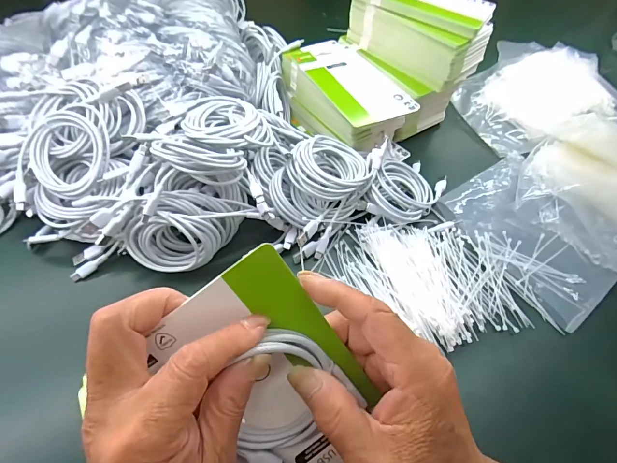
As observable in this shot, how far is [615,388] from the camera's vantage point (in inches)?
14.25

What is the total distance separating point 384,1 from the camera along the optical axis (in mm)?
499

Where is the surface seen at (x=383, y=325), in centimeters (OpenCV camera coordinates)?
(3.9, 4.9, 19.3)

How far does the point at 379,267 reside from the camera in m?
0.416

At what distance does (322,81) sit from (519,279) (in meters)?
0.353

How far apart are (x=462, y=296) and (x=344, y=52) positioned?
0.385 m

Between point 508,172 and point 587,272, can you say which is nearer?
point 587,272

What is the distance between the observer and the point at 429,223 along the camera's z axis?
479 millimetres

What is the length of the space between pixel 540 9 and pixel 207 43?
120.9 centimetres

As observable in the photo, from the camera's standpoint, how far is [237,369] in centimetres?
19.3

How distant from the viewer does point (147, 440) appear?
0.524ft

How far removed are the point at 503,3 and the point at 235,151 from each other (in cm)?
130.0

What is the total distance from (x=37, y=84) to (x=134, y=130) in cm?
11.2

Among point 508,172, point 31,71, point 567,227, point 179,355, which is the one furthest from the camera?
point 508,172

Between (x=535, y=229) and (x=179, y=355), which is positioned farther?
(x=535, y=229)

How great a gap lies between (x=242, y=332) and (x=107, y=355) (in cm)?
6.3

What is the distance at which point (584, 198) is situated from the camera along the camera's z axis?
0.474 m

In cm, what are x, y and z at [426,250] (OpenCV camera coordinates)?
(13.9, 2.2, 43.4)

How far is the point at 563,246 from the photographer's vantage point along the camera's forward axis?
0.447m

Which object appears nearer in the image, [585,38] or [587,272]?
[587,272]

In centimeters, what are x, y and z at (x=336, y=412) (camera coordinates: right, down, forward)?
(1.5, 9.5, 19.4)

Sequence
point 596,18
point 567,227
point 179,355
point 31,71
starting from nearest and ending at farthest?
point 179,355 → point 31,71 → point 567,227 → point 596,18

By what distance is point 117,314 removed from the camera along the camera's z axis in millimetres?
176
